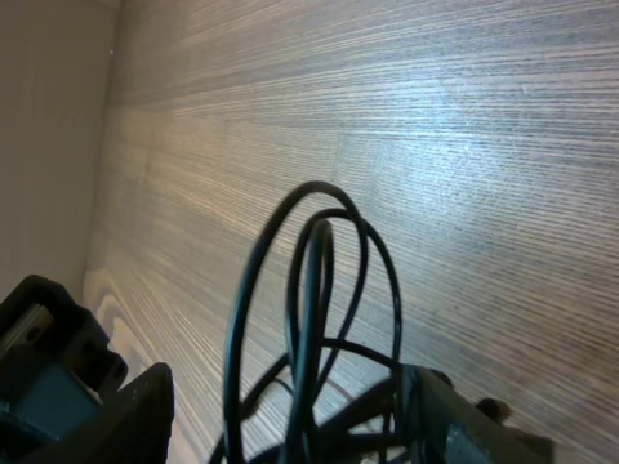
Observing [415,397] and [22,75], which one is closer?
[415,397]

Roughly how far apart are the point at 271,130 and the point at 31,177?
0.57 metres

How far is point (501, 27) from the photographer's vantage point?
215 mm

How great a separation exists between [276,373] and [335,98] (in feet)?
0.71

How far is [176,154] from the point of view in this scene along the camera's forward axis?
504 mm

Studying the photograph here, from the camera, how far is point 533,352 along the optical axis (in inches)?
7.73

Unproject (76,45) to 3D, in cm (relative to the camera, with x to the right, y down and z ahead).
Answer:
(-39.9, -32.0, 69.4)

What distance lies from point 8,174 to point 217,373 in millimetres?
554

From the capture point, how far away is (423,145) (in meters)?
0.24

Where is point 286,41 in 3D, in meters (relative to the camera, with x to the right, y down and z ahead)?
(-0.019, -0.159, 0.347)

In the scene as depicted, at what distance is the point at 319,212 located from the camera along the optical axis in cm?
29.7

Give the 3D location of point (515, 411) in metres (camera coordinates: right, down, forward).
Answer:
(0.097, 0.085, 0.201)

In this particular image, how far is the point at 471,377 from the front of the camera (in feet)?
0.71

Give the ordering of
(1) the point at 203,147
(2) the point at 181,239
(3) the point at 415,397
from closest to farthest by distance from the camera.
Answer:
1. (3) the point at 415,397
2. (1) the point at 203,147
3. (2) the point at 181,239

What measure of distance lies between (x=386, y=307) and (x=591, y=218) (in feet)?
0.39

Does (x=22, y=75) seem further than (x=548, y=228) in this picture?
Yes

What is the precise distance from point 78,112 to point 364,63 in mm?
634

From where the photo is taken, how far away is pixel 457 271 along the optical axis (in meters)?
0.23

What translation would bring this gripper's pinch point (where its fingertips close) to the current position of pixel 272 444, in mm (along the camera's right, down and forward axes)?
(-25, 136, 240)

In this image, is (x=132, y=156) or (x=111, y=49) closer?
(x=132, y=156)

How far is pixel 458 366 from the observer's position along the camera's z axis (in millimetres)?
223

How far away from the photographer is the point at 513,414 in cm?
20.1

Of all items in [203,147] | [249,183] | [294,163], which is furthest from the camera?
[203,147]

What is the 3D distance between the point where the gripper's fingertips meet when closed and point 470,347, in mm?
153

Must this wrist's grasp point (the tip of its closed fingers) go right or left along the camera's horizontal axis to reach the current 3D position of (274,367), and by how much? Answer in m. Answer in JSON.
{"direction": "left", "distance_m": 0.025}

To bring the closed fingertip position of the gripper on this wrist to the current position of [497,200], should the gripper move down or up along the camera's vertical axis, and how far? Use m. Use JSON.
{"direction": "up", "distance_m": 0.050}

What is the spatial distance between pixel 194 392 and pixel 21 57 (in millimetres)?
608
